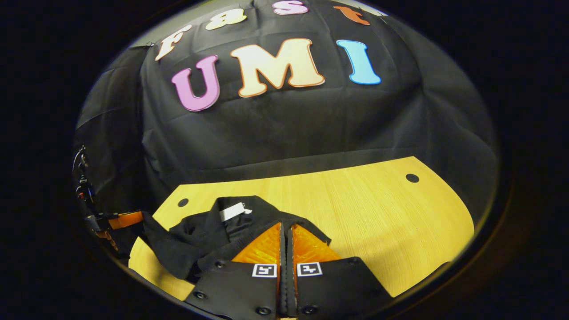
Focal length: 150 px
**Question:** the depth at the bench at column 382, row 209? Tell me briefly.
**Answer:** About 11.6 in from the camera.

**Question:** Which is the far one, the spot at pixel column 261, row 134 or the black garment at column 200, row 231? Answer in a sentence.
**Answer:** The spot at pixel column 261, row 134 is further away.

**Question:** What's nearer the camera in this picture, the spot at pixel column 354, row 191 or the spot at pixel column 326, row 112? Answer in a sentence.
**Answer:** I'd say the spot at pixel column 354, row 191.

**Question:** Estimate the distance from the camera to the spot at pixel column 187, row 93. Tell me briefly.
**Answer:** Estimated at 20.1 in.

**Question:** Find the depth of the spot at pixel column 373, row 83. Tell me briefly.
**Answer:** 17.3 in from the camera.

**Question:** nearer the camera? the spot at pixel column 347, row 267 or the spot at pixel column 208, row 98
Answer in a sentence.
**Answer:** The spot at pixel column 347, row 267 is nearer the lens.

